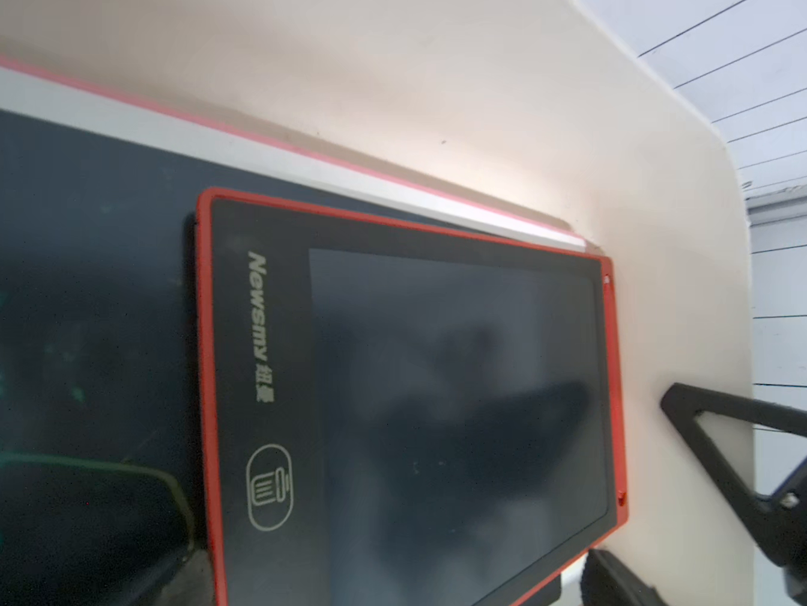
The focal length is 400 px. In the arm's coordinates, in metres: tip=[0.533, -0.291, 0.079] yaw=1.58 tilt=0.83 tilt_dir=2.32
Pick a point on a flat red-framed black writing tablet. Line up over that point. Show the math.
Flat red-framed black writing tablet: pixel (415, 414)
Going straight down, the gripper lands at: (324, 529)
Gap right in the image: about 0.035 m
Gap up in the image: about 0.028 m
Image right, in the arm's axes = (cos(yaw), sin(yaw)) = (cos(1.58), sin(1.58)) = (-0.009, 1.000)
Image up, in the arm's axes = (-sin(yaw), cos(yaw)) = (-1.000, -0.009)
Move = gap right * image right + gap up * image up = 0.035 * (-0.009, 1.000) + 0.028 * (-1.000, -0.009) = (-0.028, 0.035) m
New position = tip + move = (0.533, -0.291) + (-0.028, 0.035) = (0.505, -0.256) m
Length of the move = sqrt((-0.028)^2 + 0.035^2) = 0.045 m
Lined up already (within 0.02 m)? 0.045 >= 0.02, so no
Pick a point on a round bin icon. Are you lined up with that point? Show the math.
Round bin icon: pixel (271, 486)
Going straight down, the gripper lands at: (324, 529)
Gap right in the image: about -0.016 m
Gap up in the image: about 0.014 m
Image right, in the arm's axes = (cos(yaw), sin(yaw)) = (cos(1.58), sin(1.58)) = (-0.009, 1.000)
Image up, in the arm's axes = (-sin(yaw), cos(yaw)) = (-1.000, -0.009)
Move = gap right * image right + gap up * image up = -0.016 * (-0.009, 1.000) + 0.014 * (-1.000, -0.009) = (-0.014, -0.016) m
New position = tip + move = (0.533, -0.291) + (-0.014, -0.016) = (0.519, -0.307) m
Length of the move = sqrt((-0.014)^2 + (-0.016)^2) = 0.021 m
Lined up (within 0.02 m)? 0.021 >= 0.02, so no
